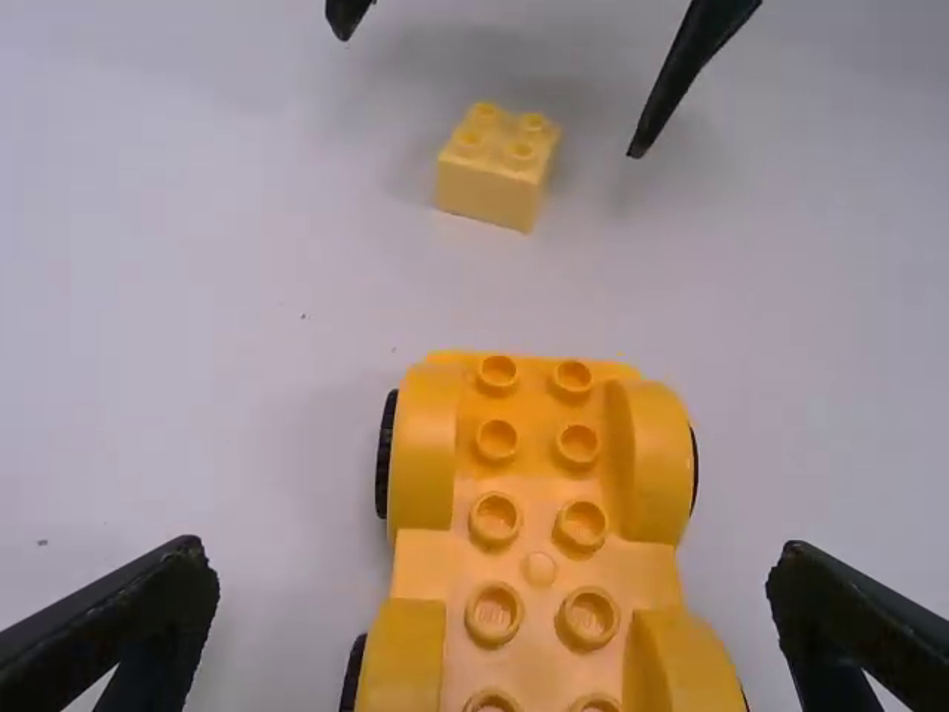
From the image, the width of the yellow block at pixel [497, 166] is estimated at 3.2 cm.
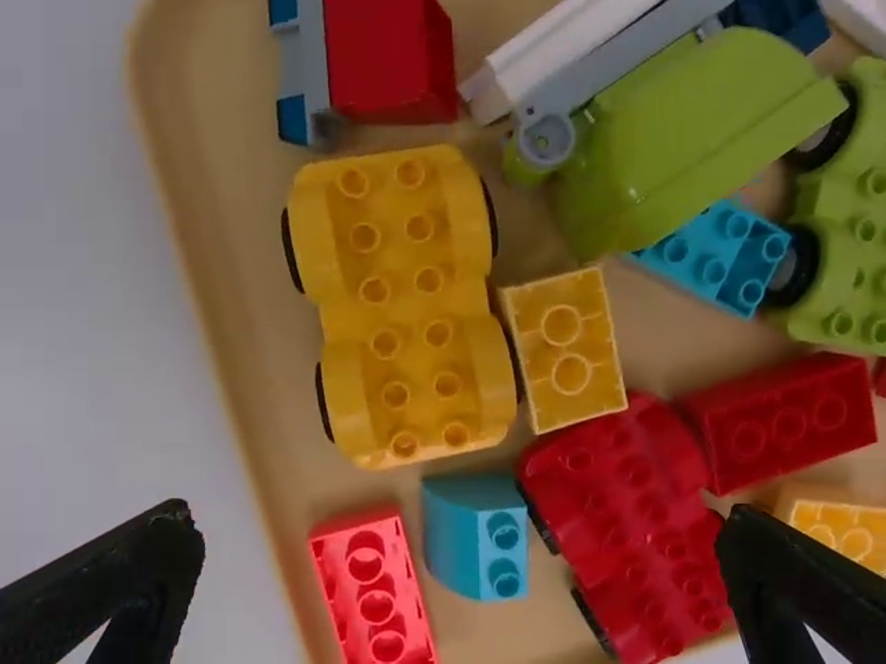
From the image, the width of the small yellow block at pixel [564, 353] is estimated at 3.1 cm.
